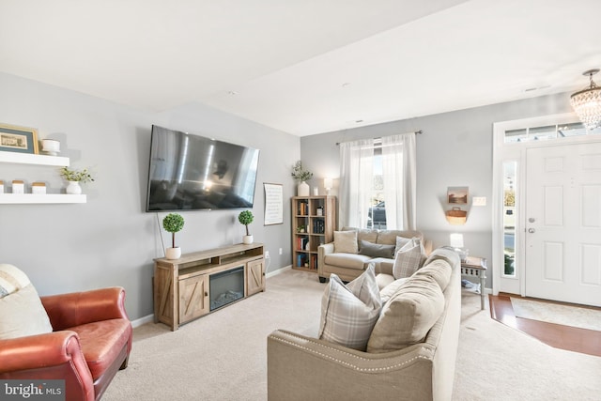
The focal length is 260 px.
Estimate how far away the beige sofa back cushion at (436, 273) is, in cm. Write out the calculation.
Endpoints: (416, 271), (446, 288)
Actual size ≈ 24.3 cm
Apparent size = sqrt((446 - 416)^2 + (288 - 271)^2) = 34 px
Distance = focal length * actual size / apparent size = 260 * 24.3 / 34 = 185.8 cm
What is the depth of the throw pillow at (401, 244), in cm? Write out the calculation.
Endpoints: (394, 255), (411, 238)
Actual size ≈ 35.5 cm
Apparent size = sqrt((411 - 394)^2 + (255 - 238)^2) = 24 px
Distance = focal length * actual size / apparent size = 260 * 35.5 / 24 = 384.6 cm
